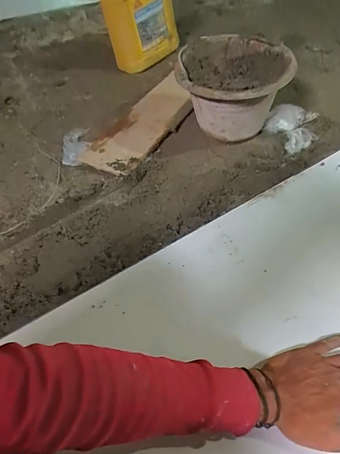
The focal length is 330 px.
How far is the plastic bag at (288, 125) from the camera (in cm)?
80.7
